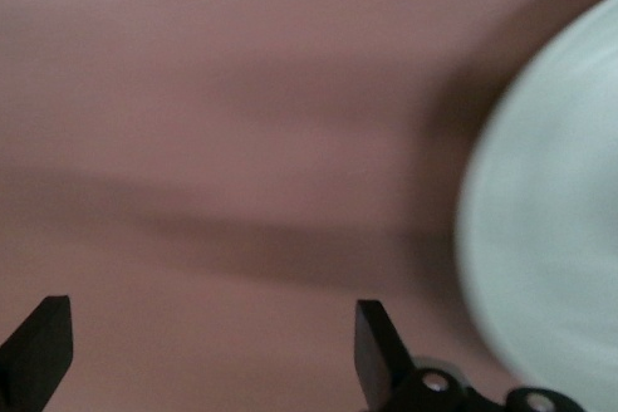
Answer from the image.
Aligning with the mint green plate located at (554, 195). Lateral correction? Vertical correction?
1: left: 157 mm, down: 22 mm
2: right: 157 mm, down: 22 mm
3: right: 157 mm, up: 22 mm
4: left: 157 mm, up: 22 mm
3
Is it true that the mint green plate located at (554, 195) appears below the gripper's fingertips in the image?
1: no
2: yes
1
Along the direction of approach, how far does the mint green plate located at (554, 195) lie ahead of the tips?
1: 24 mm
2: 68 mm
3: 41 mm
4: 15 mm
2
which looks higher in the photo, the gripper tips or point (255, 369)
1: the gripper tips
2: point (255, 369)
1
